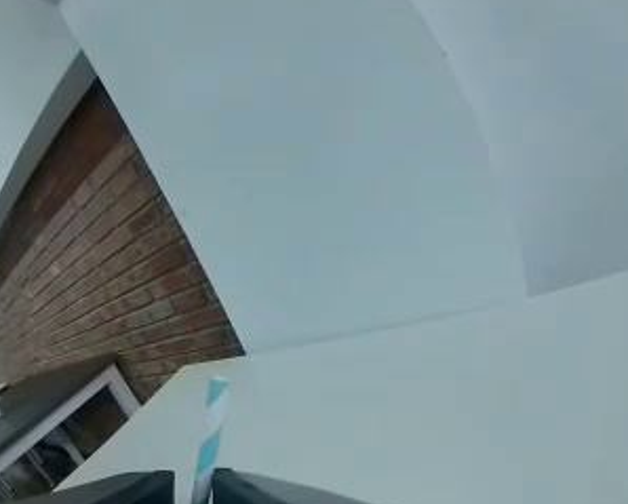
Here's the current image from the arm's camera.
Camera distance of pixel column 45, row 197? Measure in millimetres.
Around 757 millimetres.
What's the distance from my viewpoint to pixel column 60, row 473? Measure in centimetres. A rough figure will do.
Looks like 131 centimetres.
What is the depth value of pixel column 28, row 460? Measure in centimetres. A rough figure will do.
About 124 centimetres.
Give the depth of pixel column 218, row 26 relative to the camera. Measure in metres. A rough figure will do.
I'd estimate 0.35 metres.
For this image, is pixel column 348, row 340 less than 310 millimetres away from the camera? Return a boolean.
false
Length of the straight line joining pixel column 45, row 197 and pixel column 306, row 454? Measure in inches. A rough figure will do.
40 inches or so.
